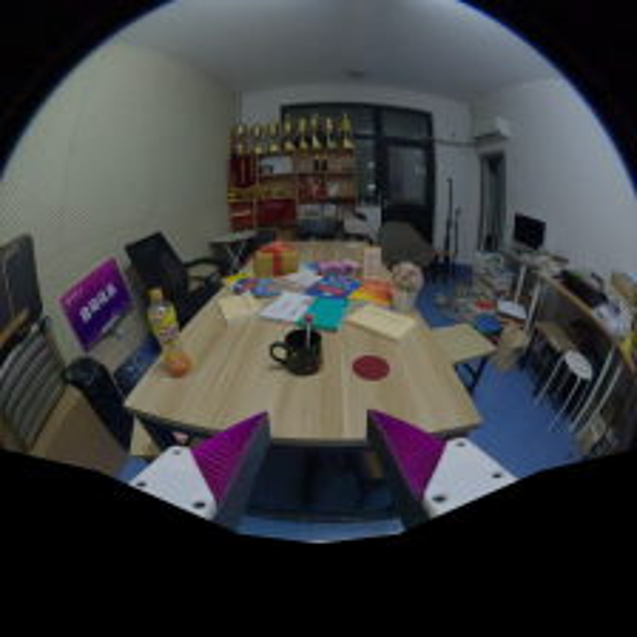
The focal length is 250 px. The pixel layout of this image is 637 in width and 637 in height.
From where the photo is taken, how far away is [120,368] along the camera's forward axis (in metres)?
1.416

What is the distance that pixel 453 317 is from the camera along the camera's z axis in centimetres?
240.1

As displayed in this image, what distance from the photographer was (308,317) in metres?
0.624

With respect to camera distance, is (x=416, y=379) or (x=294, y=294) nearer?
(x=416, y=379)

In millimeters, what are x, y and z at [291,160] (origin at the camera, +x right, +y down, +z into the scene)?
(-382, -2192, 2975)

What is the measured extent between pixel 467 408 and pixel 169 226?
2566 millimetres

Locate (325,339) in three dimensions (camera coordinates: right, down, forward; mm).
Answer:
(20, 65, 716)

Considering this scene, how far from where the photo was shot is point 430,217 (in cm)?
341.2

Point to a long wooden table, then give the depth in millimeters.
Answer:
(314, 385), 549 millimeters

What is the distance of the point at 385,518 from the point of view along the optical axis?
2.525 feet

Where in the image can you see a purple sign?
(98, 302)

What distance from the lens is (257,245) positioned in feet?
9.732

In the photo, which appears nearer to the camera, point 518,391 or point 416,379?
point 416,379

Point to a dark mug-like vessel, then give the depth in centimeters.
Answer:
(300, 351), 54.5 centimeters

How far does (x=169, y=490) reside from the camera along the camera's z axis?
64 mm

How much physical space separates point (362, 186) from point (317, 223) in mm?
1279

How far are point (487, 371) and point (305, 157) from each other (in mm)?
3316

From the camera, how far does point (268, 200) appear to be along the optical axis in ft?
10.450

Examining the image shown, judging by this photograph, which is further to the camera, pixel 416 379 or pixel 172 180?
pixel 172 180

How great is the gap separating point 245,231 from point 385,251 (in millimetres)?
1833
